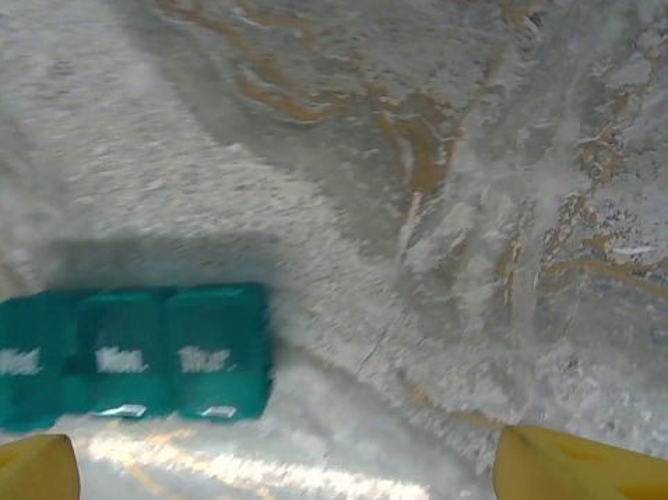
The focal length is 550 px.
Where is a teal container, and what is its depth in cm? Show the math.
Pixel: (217, 323)
Edge pixels: (215, 285), (226, 420)
Apparent size = sqrt((226 - 215)^2 + (420 - 285)^2) = 135 px
True size ≈ 4.0 cm
Distance from the camera = focal length * true size / apparent size = 550 * 4.0 / 135 = 16.3 cm
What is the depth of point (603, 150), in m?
0.155
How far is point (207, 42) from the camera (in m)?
0.172
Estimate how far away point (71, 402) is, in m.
0.164
